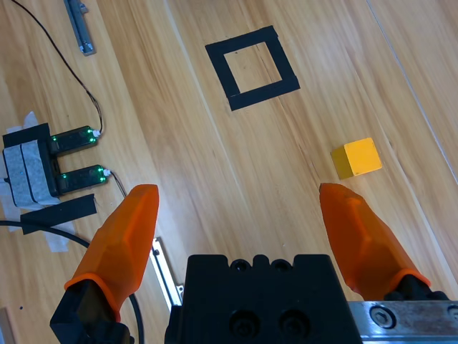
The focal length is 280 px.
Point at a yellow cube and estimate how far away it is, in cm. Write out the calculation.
Location: (356, 158)
Edge pixels: (351, 143), (360, 174)
Size in the image = √((360 - 351)² + (174 - 143)²) = 32 px
Physical size ≈ 3.9 cm
Depth = focal length · physical size / size in the image = 280 · 3.9 / 32 = 34.1 cm
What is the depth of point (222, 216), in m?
0.353
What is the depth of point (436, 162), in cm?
38.4
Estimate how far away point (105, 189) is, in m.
0.347
